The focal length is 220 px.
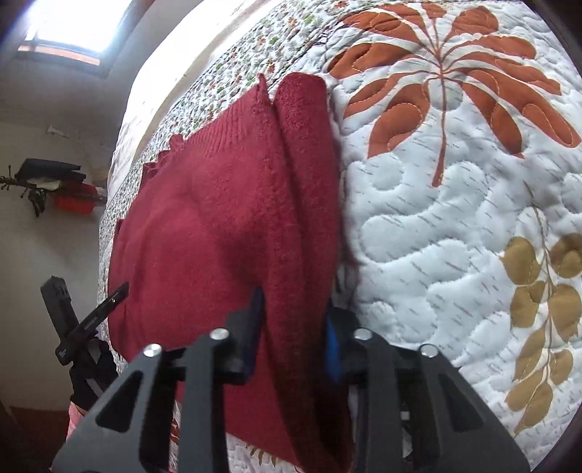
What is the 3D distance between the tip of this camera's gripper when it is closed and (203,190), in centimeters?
10.4

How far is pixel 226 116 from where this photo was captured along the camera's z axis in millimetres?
166

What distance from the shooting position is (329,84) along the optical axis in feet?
0.384

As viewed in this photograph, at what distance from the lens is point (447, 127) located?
7.0 cm

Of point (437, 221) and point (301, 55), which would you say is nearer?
point (437, 221)

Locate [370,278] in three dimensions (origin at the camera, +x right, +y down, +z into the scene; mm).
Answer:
(33, 16, 89)

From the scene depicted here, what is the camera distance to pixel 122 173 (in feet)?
1.804

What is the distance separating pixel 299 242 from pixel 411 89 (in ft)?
0.302

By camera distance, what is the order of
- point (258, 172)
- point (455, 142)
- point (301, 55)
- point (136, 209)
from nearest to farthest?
point (455, 142), point (258, 172), point (301, 55), point (136, 209)

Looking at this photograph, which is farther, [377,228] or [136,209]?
[136,209]

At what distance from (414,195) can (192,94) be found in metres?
0.368

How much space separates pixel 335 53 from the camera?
110 millimetres

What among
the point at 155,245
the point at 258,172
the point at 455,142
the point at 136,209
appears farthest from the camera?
the point at 136,209

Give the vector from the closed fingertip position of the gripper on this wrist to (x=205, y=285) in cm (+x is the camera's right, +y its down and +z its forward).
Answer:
(-6.1, -0.4, 1.6)

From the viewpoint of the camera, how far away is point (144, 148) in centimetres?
40.4

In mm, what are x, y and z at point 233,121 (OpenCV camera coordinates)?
(-46, -94, 155)

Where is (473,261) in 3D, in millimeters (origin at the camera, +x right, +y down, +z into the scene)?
(69, 8, 64)

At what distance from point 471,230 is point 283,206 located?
0.262 feet

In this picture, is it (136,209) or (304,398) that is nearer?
(304,398)

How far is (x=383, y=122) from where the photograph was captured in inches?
3.48

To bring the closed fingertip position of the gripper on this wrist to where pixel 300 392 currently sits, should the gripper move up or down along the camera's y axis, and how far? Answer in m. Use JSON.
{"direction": "down", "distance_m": 0.033}

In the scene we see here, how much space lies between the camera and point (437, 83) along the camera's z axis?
0.069 meters

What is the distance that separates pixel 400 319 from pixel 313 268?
43 mm

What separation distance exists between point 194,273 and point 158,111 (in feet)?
1.413

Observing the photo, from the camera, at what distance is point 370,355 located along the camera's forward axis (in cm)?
6.5

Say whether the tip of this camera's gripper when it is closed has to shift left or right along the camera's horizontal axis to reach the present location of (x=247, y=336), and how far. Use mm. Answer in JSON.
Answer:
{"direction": "left", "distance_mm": 18}

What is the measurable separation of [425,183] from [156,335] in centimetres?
23.8
